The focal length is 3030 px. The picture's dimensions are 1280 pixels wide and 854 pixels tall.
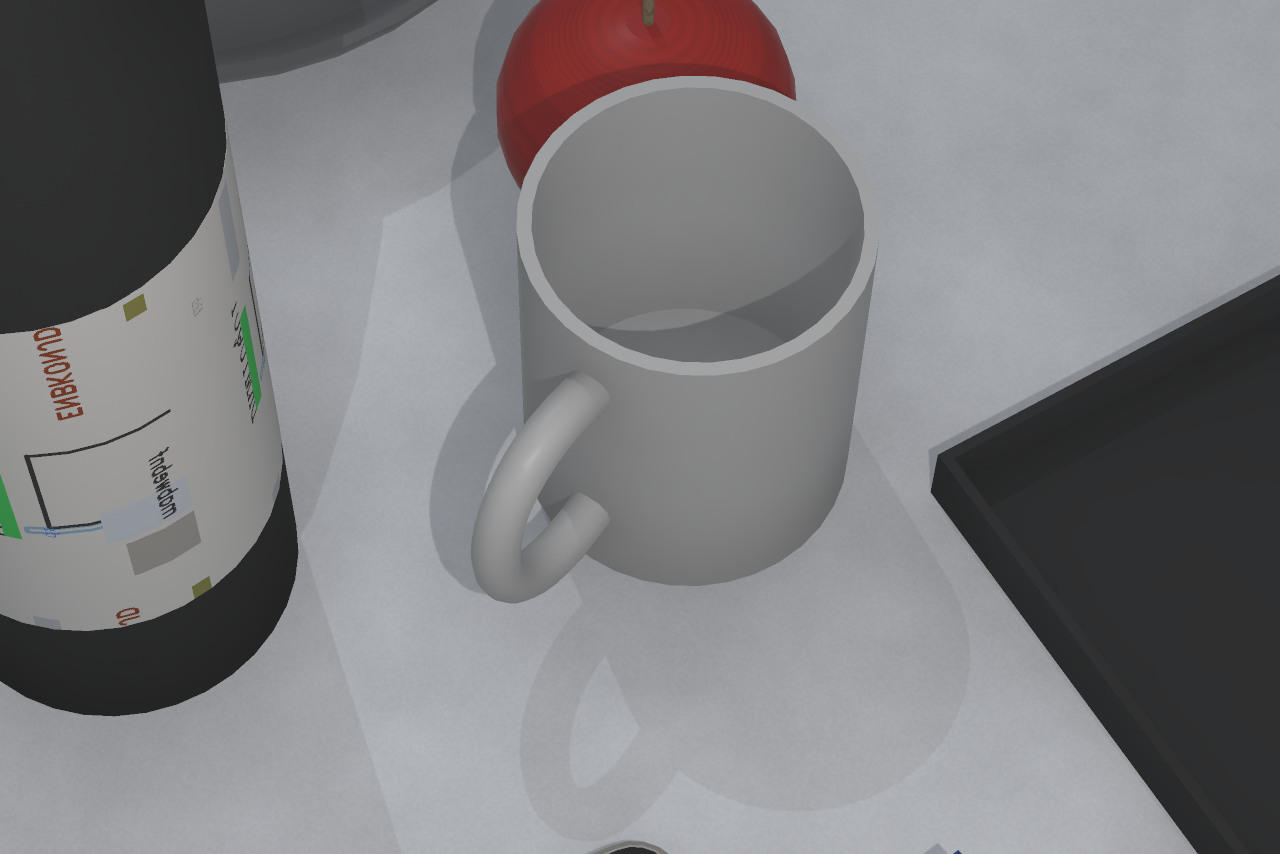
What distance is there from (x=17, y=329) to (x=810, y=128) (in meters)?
0.179

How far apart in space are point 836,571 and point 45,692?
17.1 centimetres

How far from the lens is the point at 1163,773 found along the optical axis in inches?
24.51

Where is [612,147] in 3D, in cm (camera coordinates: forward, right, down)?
(62.6, -0.6, -5.8)

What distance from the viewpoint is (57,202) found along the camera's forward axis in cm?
48.3

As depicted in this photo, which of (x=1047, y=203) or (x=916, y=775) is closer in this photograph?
(x=916, y=775)

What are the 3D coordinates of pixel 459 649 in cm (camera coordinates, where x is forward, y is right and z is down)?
(64.7, -3.9, 4.8)

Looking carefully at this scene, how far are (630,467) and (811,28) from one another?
16.4cm

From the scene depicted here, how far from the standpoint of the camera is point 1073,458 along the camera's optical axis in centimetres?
67.0

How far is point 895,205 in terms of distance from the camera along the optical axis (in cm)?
70.8

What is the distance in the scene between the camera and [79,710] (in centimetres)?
63.7

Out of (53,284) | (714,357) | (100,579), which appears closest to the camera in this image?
(53,284)

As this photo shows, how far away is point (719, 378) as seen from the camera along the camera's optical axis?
0.583 m

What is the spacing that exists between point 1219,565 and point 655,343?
0.440ft

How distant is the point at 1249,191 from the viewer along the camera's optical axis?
711 mm

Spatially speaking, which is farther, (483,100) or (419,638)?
(483,100)

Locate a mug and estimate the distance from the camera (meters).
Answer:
(682, 275), 0.676 meters

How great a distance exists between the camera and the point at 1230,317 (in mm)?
677
